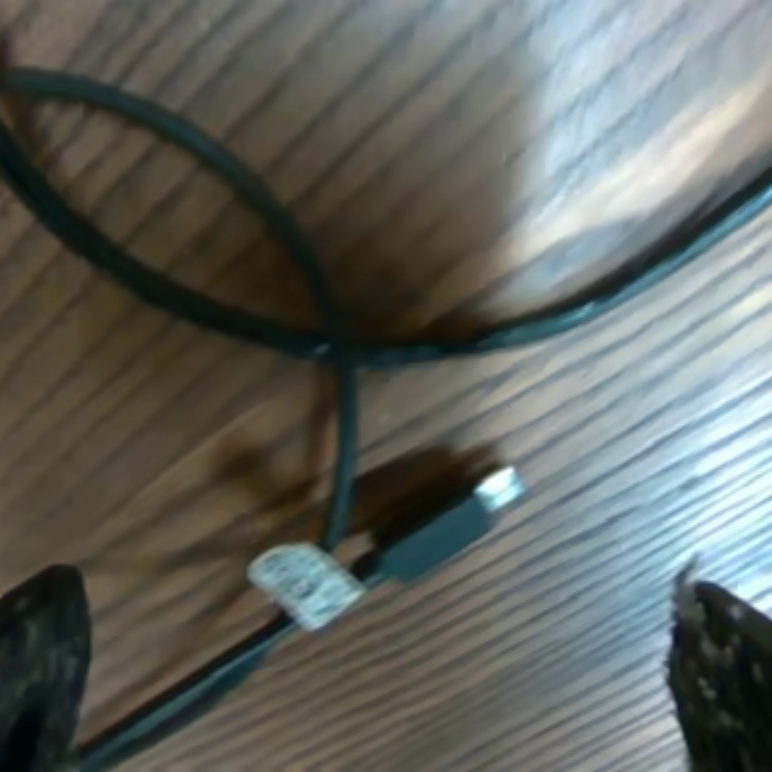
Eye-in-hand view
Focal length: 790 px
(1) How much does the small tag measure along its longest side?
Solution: 1.7 centimetres
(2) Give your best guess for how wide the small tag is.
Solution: 1.2 centimetres
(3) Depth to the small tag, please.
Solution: 13.9 centimetres
